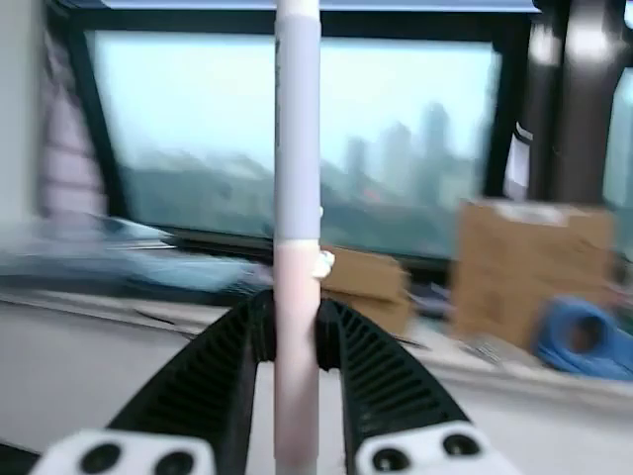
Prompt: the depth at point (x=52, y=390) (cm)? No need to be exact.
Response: 73 cm

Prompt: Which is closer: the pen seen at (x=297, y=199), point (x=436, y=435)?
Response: point (x=436, y=435)

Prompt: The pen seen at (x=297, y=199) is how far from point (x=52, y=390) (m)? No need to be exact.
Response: 0.78 m

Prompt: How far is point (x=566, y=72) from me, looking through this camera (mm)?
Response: 633 mm

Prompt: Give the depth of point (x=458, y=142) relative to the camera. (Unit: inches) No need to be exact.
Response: 30 in

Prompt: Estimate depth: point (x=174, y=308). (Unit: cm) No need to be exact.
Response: 67 cm

